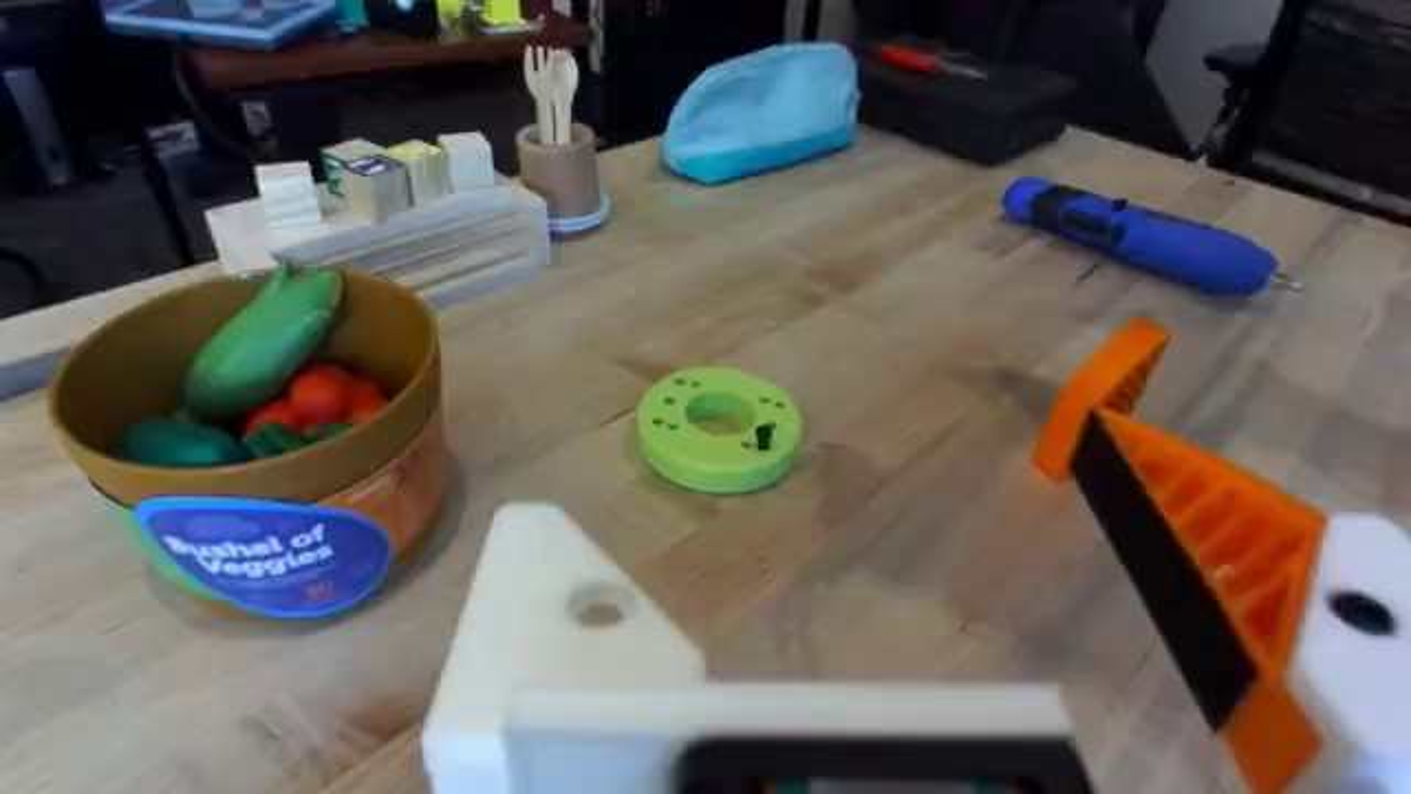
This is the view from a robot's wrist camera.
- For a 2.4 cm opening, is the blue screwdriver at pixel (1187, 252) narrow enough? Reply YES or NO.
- NO
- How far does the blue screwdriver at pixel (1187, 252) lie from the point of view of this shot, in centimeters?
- about 60.5 cm
